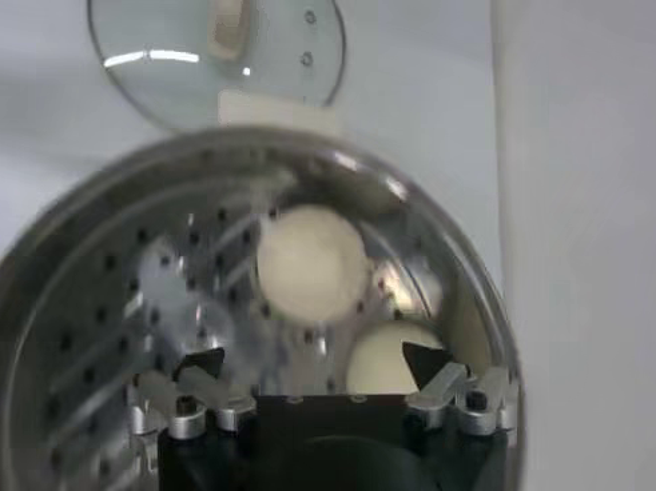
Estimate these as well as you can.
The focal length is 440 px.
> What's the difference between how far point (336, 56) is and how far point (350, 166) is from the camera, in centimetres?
26.9
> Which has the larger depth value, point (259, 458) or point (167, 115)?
point (167, 115)
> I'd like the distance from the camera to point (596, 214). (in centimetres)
46.0
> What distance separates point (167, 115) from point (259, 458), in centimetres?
40.2
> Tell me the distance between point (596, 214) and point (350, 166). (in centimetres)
32.5
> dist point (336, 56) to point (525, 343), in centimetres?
40.0
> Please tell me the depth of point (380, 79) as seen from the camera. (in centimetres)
54.4
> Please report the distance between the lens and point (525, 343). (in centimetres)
51.4
